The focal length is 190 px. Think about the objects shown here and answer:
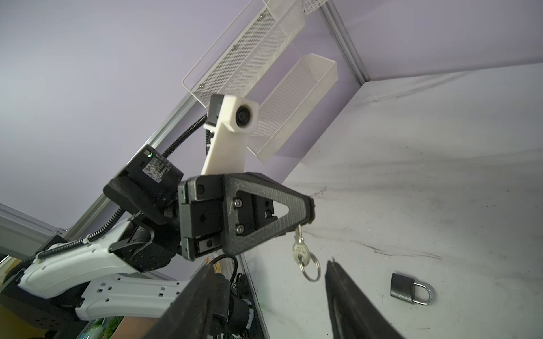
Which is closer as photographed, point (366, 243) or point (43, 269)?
point (43, 269)

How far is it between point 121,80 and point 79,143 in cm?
19.1

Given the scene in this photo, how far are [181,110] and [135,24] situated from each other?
0.690 feet

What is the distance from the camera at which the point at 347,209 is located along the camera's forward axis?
440 mm

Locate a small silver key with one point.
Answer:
(299, 249)

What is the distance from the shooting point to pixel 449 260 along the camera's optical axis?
27.7 centimetres

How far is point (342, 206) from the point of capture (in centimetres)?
45.3

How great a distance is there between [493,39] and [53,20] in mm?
938

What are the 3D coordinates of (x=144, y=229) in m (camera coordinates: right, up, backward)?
(-0.153, -0.076, -0.236)

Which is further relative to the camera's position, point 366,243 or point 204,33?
point 204,33

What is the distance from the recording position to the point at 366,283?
33.0 centimetres

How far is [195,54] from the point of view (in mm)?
528

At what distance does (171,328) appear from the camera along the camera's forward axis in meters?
0.060

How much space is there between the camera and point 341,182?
500mm

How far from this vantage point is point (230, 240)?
0.534 feet

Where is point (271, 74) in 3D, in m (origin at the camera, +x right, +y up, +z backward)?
(0.012, 0.268, -0.606)

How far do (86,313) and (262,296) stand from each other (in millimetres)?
328

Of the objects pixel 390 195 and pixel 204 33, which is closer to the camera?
pixel 390 195
